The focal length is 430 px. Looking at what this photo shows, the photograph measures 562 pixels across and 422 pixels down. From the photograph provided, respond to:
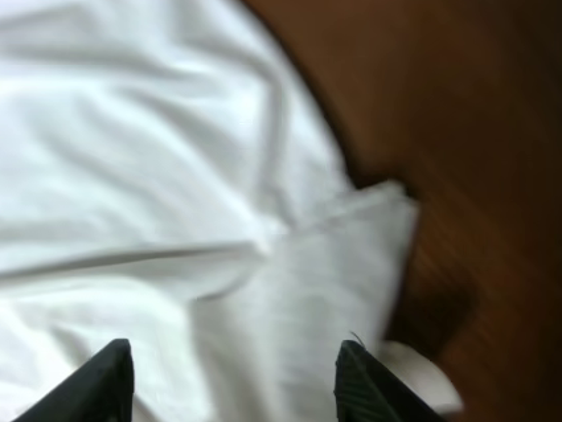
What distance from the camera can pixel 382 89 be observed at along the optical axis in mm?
250

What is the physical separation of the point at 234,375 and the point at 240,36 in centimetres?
20.5

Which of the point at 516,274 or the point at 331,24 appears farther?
the point at 516,274

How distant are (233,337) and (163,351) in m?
0.04

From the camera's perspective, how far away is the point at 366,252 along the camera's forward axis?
268 mm

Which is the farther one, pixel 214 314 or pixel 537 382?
pixel 537 382

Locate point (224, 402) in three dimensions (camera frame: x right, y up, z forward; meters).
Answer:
(-0.038, -0.126, 0.276)

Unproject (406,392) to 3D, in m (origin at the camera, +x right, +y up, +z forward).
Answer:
(0.021, -0.030, 0.073)

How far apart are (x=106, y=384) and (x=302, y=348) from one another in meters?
0.22

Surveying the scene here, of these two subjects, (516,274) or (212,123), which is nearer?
(212,123)

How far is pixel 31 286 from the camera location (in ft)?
0.81

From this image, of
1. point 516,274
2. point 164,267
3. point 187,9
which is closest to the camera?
point 187,9

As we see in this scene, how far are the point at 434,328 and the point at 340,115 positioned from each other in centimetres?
14.8

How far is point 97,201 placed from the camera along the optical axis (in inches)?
9.51

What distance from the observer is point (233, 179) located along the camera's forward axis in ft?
0.82

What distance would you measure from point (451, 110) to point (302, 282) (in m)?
0.13

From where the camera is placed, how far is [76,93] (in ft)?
0.75

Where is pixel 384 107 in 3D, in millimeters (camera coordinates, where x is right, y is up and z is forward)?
(58, 59, 252)

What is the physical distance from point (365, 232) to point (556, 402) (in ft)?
0.59

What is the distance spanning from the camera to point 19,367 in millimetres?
254

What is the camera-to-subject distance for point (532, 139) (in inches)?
10.50

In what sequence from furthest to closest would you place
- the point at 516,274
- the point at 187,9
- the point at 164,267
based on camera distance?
1. the point at 516,274
2. the point at 164,267
3. the point at 187,9

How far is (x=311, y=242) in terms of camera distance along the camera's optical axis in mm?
263
